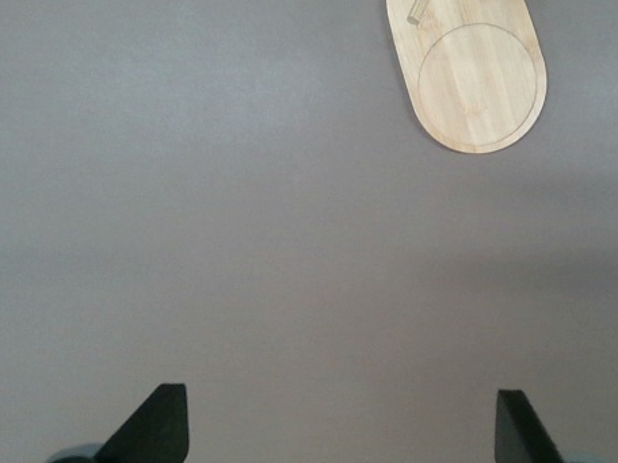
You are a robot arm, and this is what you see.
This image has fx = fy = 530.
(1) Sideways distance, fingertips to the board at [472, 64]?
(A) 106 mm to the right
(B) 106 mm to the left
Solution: A
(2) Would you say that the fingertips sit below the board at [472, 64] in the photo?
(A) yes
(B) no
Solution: A
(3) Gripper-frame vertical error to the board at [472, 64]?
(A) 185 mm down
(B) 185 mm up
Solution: B
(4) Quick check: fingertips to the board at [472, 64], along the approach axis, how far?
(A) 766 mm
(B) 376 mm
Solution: B
